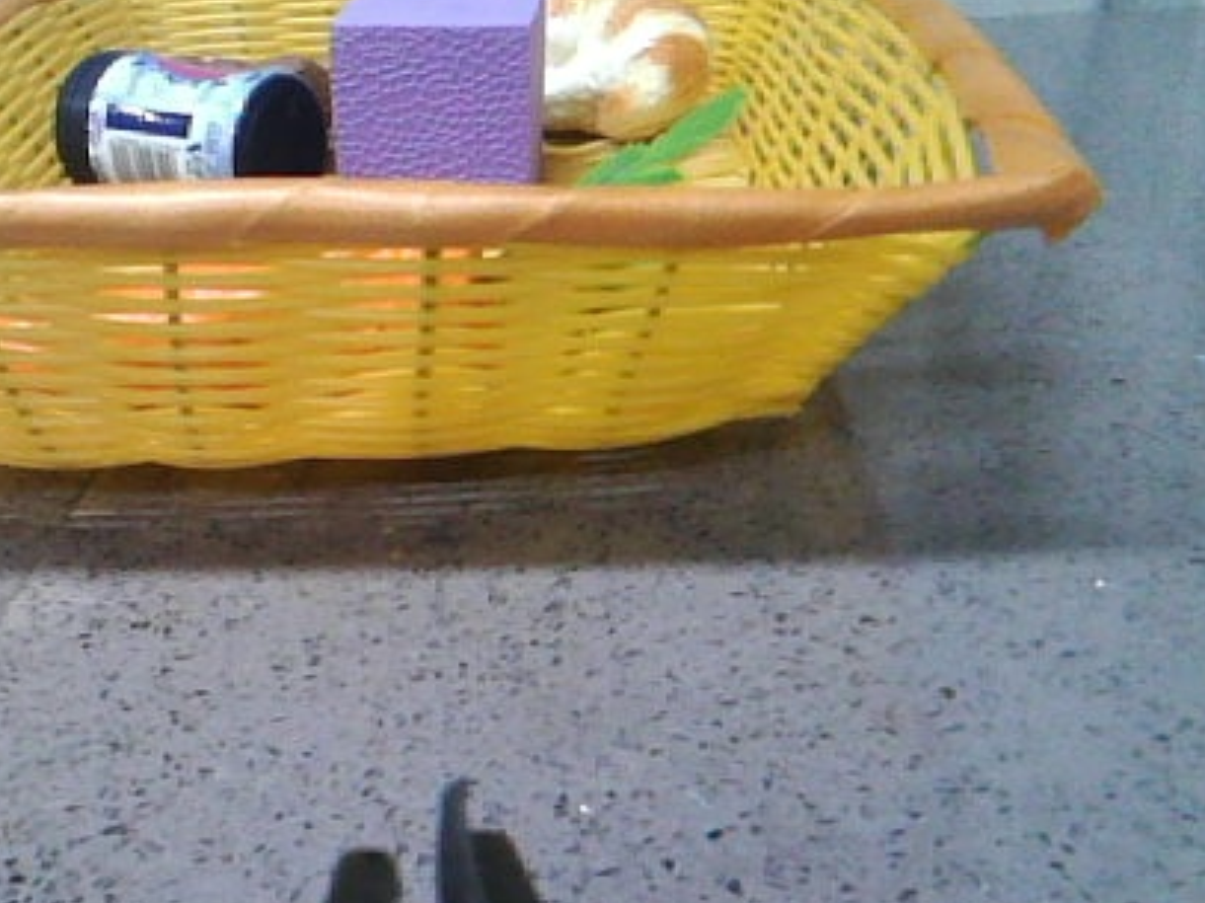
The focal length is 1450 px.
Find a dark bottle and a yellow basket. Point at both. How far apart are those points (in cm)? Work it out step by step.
Dark bottle: pixel (185, 119), depth ~ 44.1 cm
Yellow basket: pixel (350, 330), depth ~ 26.3 cm
Offset in the image plane ~ 10.7 cm
Depth offset = 44.1 - 26.3 = 17.8 cm
Distance = sqrt(offset in the image plane**2 + depth offset**2) = sqrt(10.7**2 + 17.8**2) = 20.8 cm
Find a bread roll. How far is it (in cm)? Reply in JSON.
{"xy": [623, 54], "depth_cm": 48.6}
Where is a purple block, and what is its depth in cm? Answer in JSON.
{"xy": [439, 81], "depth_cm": 43.0}
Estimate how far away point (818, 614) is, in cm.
27.1
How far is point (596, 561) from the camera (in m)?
0.292
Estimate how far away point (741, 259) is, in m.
0.246
